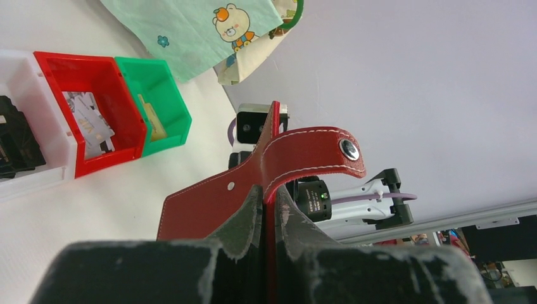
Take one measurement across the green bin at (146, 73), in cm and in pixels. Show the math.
Physical size ≈ 18.0 cm
Opposite edges: (145, 59), (169, 147)
Size in the image = sqrt((169 - 145)^2 + (147 - 59)^2) = 91 px
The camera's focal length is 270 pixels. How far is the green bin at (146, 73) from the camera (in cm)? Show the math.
Depth = focal length * physical size / size in the image = 270 * 18.0 / 91 = 53.4 cm
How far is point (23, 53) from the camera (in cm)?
36.2
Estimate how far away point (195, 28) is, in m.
0.535
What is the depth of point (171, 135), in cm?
60.6
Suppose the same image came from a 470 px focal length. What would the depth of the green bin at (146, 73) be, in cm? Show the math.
Depth = focal length * physical size / size in the image = 470 * 18.0 / 91 = 93.0 cm
